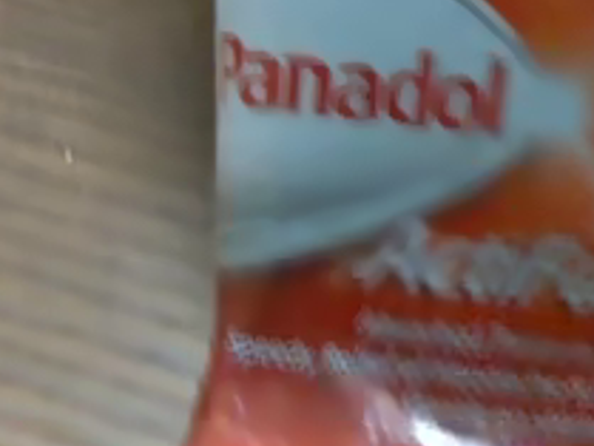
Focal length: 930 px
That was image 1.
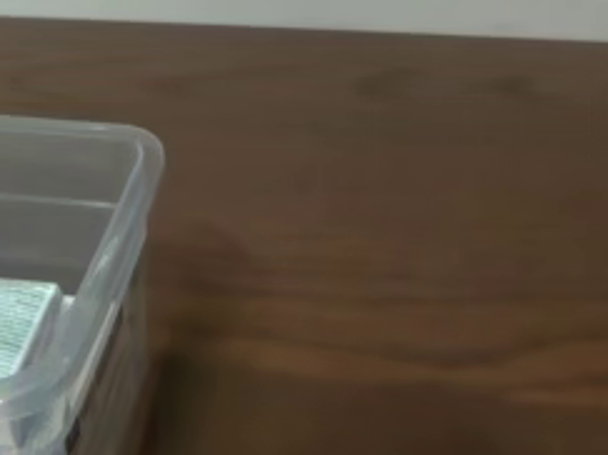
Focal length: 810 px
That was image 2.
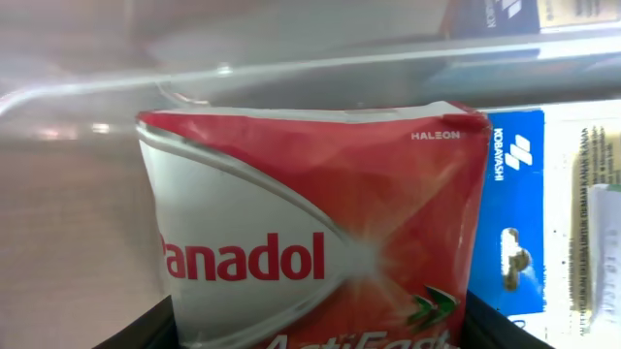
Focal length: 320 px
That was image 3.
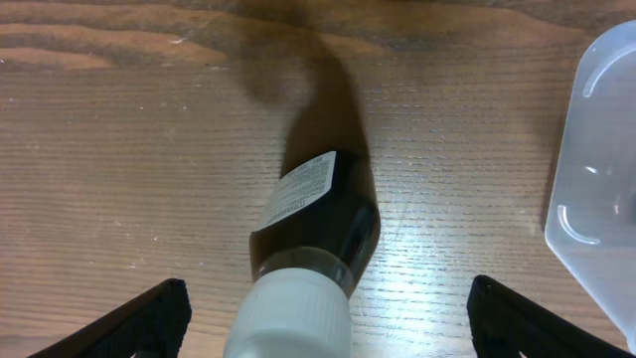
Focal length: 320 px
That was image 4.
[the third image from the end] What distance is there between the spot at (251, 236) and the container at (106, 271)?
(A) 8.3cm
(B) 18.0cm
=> B
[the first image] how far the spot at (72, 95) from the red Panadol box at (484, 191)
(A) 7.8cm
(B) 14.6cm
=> A
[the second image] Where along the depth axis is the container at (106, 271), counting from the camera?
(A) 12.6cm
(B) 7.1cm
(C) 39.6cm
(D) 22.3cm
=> D
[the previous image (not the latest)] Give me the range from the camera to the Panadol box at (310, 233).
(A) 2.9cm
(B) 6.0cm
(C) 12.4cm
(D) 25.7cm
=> B
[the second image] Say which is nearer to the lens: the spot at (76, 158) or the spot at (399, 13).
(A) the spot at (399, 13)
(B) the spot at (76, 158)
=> B
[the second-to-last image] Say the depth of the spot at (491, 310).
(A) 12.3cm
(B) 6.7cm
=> B
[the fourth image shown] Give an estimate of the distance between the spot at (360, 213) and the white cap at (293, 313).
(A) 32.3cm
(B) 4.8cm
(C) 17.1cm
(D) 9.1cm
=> B
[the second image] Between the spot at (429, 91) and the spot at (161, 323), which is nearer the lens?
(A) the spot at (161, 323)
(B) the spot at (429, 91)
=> A
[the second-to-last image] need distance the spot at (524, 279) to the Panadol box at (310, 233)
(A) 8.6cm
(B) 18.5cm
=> A
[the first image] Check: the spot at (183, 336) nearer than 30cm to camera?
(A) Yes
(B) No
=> A
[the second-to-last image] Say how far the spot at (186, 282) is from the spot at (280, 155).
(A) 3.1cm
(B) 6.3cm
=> A
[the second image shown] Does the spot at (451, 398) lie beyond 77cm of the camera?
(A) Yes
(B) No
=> B
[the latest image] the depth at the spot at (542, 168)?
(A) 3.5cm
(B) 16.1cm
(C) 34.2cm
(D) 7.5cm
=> B
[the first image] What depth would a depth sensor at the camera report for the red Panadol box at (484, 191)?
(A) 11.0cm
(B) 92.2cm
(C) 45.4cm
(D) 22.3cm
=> A
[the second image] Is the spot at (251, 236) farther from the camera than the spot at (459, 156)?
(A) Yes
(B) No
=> B
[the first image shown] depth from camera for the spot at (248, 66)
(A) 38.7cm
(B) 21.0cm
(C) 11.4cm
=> C
